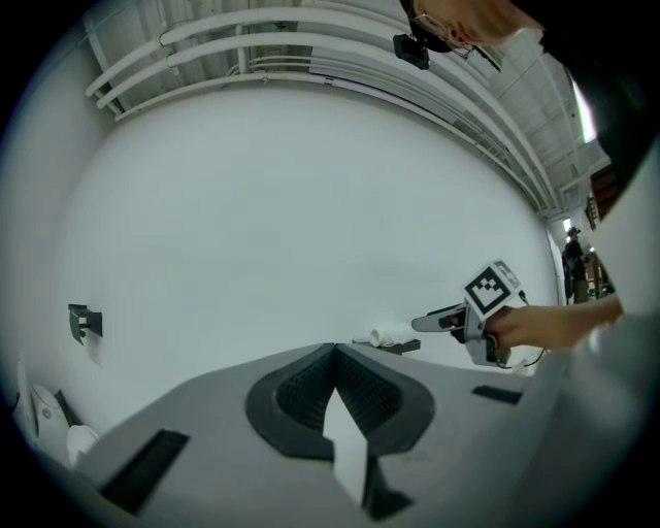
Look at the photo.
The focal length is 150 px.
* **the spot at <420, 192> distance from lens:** 604 millimetres
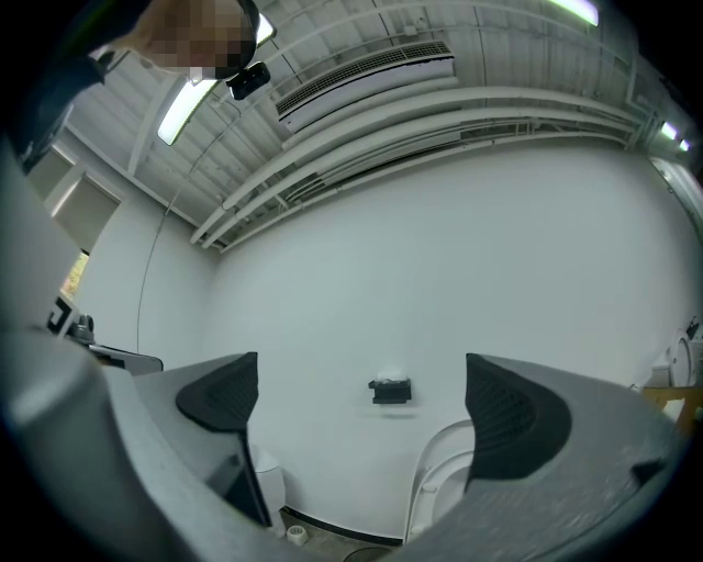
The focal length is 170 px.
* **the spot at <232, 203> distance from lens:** 1314 millimetres
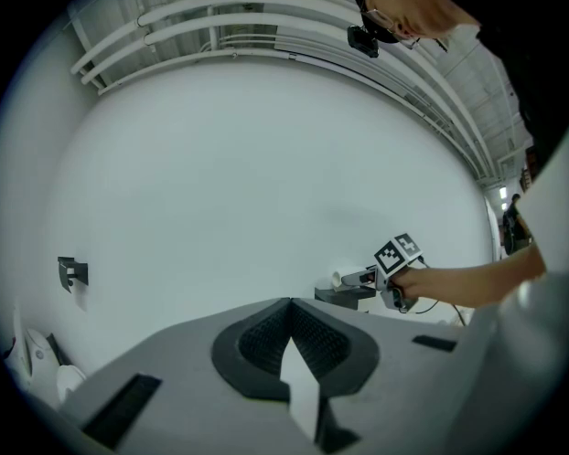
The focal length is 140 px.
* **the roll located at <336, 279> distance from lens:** 381 millimetres
